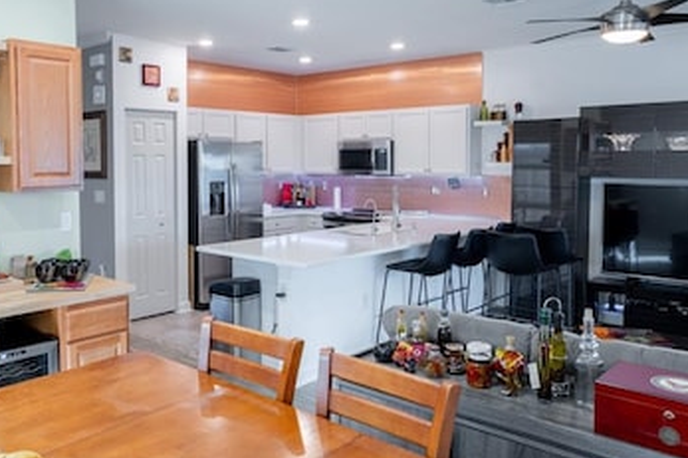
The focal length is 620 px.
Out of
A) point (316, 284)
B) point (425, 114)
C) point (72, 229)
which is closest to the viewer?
point (72, 229)

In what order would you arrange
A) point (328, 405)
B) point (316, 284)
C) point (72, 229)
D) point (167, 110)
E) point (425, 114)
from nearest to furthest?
point (328, 405) < point (72, 229) < point (316, 284) < point (167, 110) < point (425, 114)

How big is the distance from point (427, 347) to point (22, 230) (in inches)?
89.8

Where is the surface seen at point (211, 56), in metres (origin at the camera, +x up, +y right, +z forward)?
(1.89, -1.46, 6.53)

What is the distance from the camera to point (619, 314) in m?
5.96

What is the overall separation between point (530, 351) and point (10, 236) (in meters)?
2.68

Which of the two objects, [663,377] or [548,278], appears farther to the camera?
[548,278]

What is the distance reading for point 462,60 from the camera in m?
6.92

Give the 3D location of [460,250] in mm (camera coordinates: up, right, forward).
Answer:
(-164, 931, 5292)

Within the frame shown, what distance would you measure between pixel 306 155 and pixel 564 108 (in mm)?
3088

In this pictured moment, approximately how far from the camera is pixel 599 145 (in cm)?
585

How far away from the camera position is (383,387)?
5.32 feet

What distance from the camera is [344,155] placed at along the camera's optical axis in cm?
741

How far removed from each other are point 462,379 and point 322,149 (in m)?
5.62

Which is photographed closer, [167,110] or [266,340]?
[266,340]

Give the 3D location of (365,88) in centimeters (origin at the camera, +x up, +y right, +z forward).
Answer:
(174, 24, 759)

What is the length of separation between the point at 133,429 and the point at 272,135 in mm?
6309

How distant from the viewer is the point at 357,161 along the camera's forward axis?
7290mm

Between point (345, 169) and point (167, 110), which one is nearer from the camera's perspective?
point (167, 110)

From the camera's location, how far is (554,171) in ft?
19.8

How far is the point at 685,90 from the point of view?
5.80m

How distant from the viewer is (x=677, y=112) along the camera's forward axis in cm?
546

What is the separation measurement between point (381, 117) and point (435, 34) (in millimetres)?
1570
